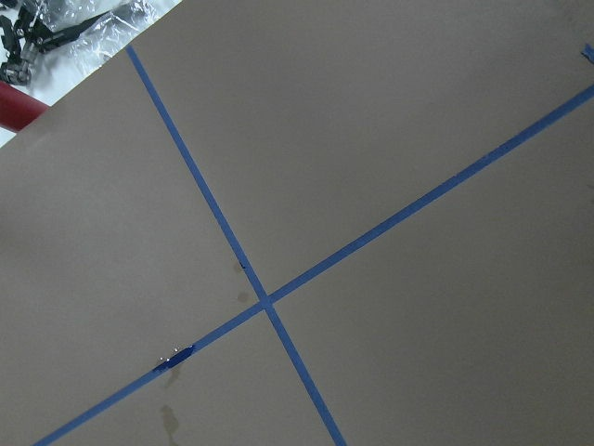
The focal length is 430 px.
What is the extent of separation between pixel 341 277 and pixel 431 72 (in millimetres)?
234

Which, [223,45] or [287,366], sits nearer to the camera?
[287,366]

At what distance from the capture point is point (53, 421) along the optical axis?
506 millimetres

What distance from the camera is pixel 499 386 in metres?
0.386

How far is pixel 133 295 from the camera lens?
1.660 ft

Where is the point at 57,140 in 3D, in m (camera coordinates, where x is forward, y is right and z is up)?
(0.581, -0.324, 0.114)

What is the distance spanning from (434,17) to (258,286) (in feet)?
1.136

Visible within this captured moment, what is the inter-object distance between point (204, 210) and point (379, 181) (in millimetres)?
201

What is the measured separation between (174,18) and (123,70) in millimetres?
95

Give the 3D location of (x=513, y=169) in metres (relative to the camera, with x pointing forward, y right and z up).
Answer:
(0.414, 0.208, 0.054)

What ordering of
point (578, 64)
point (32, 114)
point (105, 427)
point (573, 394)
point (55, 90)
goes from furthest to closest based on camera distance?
point (55, 90), point (32, 114), point (105, 427), point (578, 64), point (573, 394)

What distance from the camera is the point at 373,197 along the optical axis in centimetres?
44.7

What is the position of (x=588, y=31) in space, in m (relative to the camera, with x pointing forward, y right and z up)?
(0.417, 0.284, 0.189)

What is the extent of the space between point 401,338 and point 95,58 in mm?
639

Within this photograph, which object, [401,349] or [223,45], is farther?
[223,45]

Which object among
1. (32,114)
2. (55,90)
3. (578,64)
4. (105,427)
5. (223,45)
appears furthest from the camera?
(55,90)

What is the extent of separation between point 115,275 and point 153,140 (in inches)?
6.73

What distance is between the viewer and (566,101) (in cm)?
41.2

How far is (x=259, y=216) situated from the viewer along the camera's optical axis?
1.572 feet

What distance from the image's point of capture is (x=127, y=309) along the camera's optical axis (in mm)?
505

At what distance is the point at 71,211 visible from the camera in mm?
553

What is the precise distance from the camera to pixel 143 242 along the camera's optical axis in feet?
1.690

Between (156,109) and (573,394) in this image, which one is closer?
(573,394)
